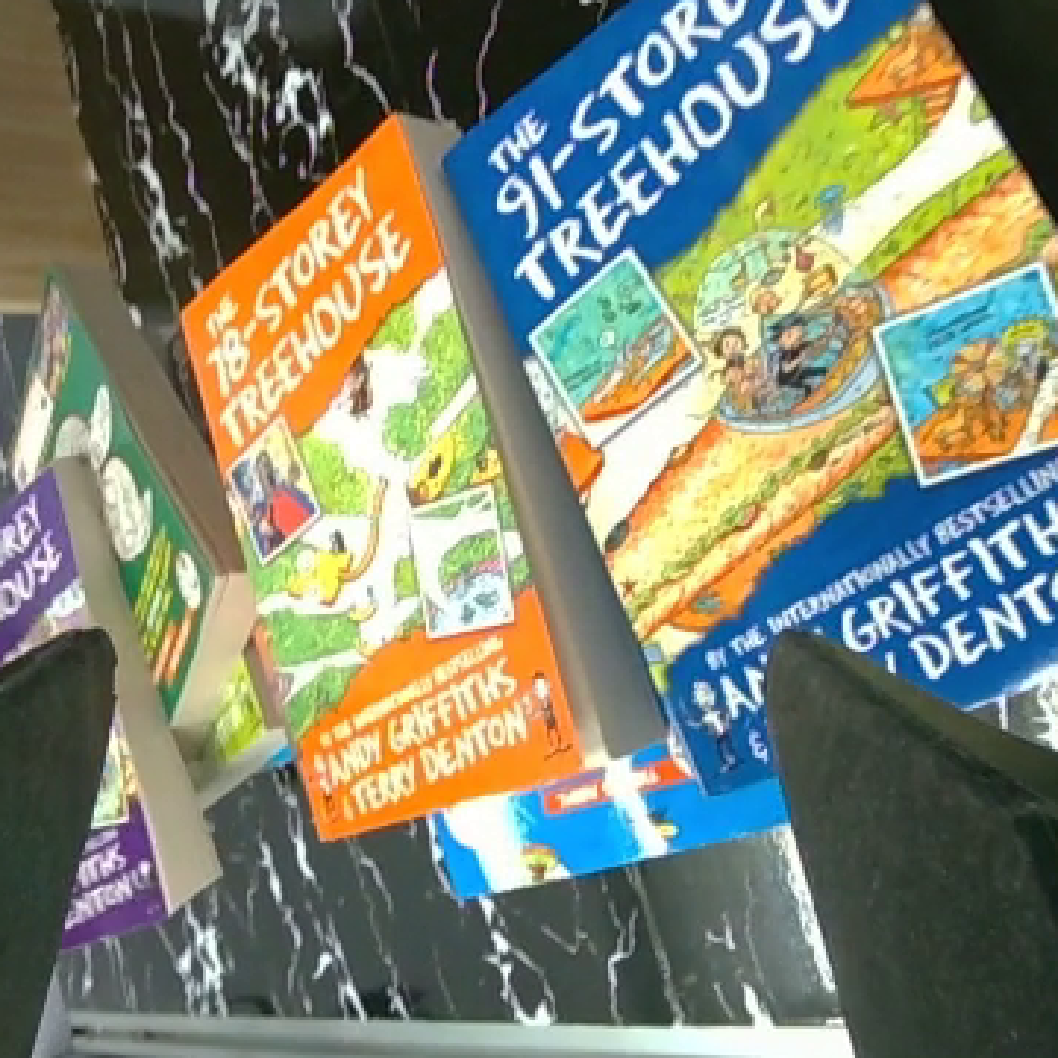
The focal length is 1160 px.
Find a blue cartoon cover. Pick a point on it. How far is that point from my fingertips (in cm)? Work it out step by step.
Where the fingertips would meet: at (435, 653), depth ~ 14.9 cm
Blue cartoon cover: at (853, 409), depth ~ 26.3 cm
Forward = object depth - fingertip depth = 26.3 - 14.9 = 11.4 cm
Right of the fingertips ~ 9.4 cm
Down from the fingertips ~ -4.1 cm
Straight-line distance = sqrt(forward**2 + right**2 + down**2) = sqrt(11.4**2 + 9.4**2 + (-4.1)**2) = 15.3 cm
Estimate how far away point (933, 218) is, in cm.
25.1
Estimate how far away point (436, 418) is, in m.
0.330
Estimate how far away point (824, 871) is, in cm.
12.6
